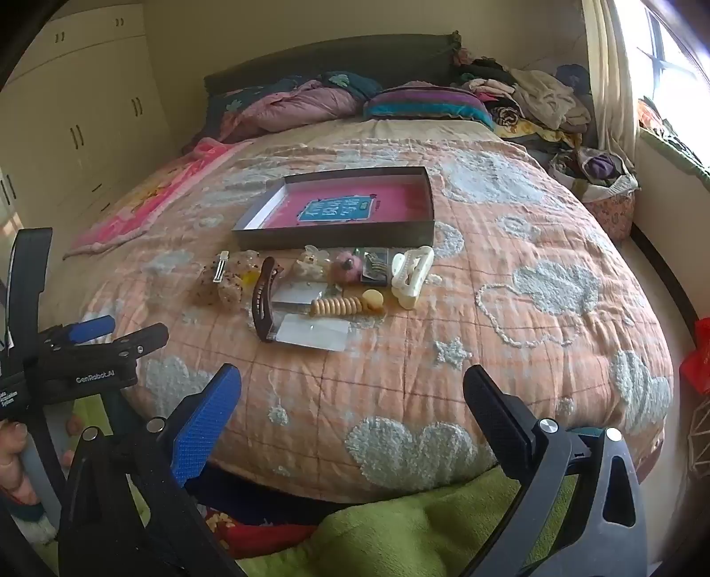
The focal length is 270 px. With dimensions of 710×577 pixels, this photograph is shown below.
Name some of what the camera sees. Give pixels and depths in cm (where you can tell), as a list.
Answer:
- green blanket (399, 533)
- pink pompom (346, 268): 31.0 cm
- shallow dark box (333, 237): 36.6 cm
- orange spiral tie (335, 306)
- silver clip (220, 267): 32.0 cm
- long dark brown clip (262, 299): 29.7 cm

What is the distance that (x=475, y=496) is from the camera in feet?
0.524

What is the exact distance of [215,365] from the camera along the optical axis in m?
0.270

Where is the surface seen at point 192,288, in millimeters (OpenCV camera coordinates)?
(-240, -4, 357)

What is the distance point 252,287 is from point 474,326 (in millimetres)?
266

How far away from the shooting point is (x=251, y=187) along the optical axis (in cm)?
61.2

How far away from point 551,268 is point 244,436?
0.423 m

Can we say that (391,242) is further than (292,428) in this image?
Yes

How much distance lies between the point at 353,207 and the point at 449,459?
0.394 m

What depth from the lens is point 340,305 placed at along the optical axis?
0.935ft

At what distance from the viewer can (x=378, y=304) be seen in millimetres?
284

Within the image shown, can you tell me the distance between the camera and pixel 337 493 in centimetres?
22.3

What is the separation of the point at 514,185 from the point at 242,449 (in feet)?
2.125

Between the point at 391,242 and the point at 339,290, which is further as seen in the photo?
the point at 391,242

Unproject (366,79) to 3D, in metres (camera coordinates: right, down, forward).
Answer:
(0.071, -1.145, 1.142)

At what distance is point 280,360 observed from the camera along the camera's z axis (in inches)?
10.43

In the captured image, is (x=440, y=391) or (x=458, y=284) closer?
(x=440, y=391)

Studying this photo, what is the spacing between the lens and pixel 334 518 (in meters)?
0.175
